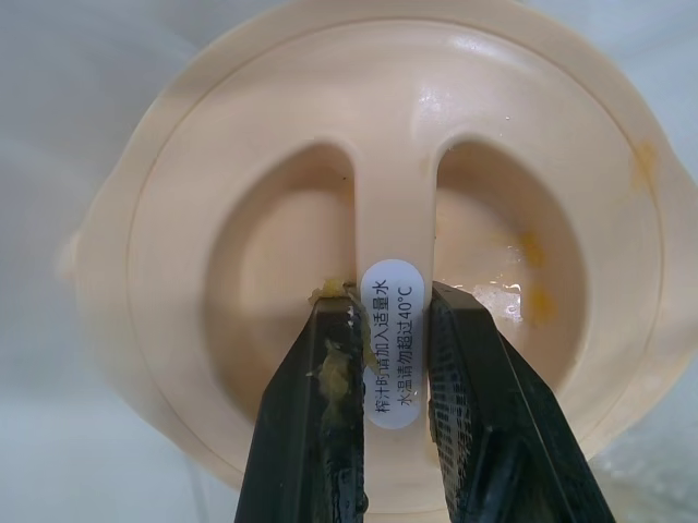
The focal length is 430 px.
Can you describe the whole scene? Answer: Two dark gripper jaws are on either side of the central bar of a round, cream-coloured plastic piece, which has a recess on each side of the bar. The bar carries a white label with Chinese writing, and there are bits of yellow residue on the jaws and the plastic. The background is a pale, whitish surface.
Say whether the spot at [551, 415] is located less than 40 millimeters from the camera that shot this. Write 1 for yes and 0 for no. Answer: 0
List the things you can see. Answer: A round cream plastic lid, a white label with Chinese text, two dark gripper jaws, some yellow residue and a pale surface underneath.
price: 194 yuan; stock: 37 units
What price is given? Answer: The price given is 194 yuan.
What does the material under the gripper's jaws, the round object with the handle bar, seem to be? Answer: Smooth, hard plastic
